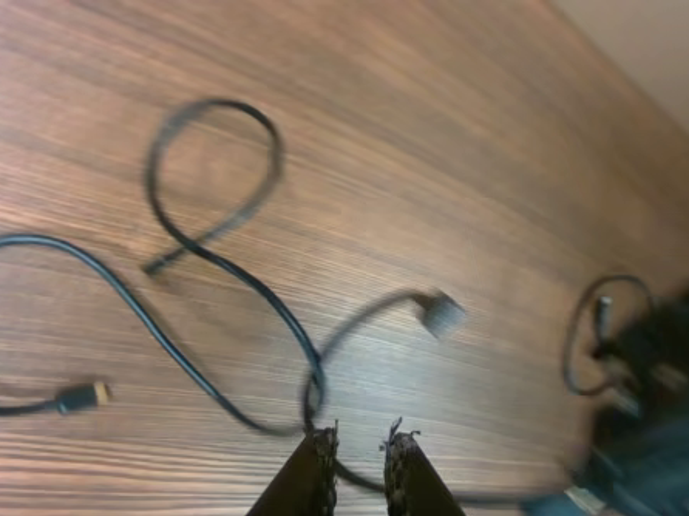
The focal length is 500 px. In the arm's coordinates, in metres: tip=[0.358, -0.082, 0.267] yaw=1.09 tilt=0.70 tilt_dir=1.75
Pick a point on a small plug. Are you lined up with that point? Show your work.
Small plug: pixel (82, 396)
Spot straight below the gripper: (130, 309)
Error right in the picture ≈ -0.029 m
Error up in the picture ≈ -0.055 m
Picture right, in the arm's axes = (cos(yaw), sin(yaw)) = (cos(1.09), sin(1.09)) = (0.462, 0.887)
Picture up, in the arm's axes = (-sin(yaw), cos(yaw)) = (-0.887, 0.462)
Move = error right · picture right + error up · picture up = -0.029 · (0.462, 0.887) + (-0.055) · (-0.887, 0.462) = (0.035, -0.051) m
Target = tip + move = (0.358, -0.082) + (0.035, -0.051) = (0.393, -0.133) m
Distance to move = √(0.035² + (-0.051)²) = 0.062 m
Lined up (within 0.02 m)? 0.062 ≥ 0.02, so no
